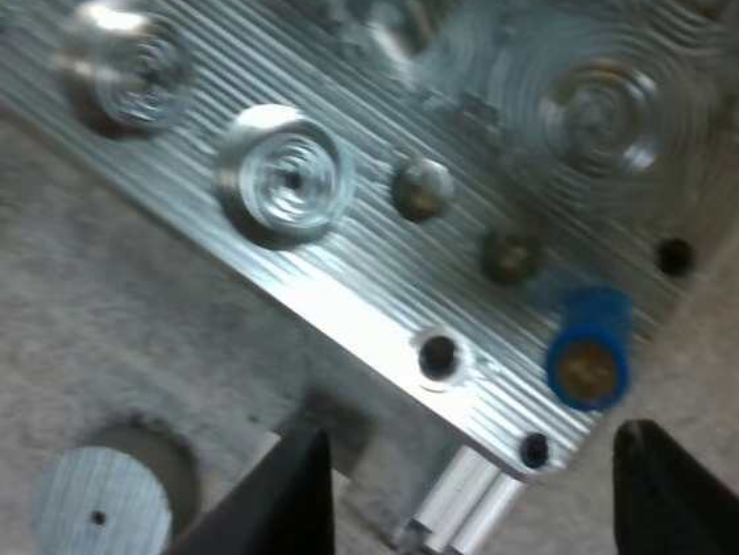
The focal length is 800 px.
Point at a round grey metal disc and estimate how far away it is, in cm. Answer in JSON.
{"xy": [100, 502], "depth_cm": 27.2}
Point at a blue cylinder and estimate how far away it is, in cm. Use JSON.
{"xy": [586, 364], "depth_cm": 18.2}
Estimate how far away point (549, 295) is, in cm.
22.5
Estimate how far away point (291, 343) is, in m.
0.291
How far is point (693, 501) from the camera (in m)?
0.076
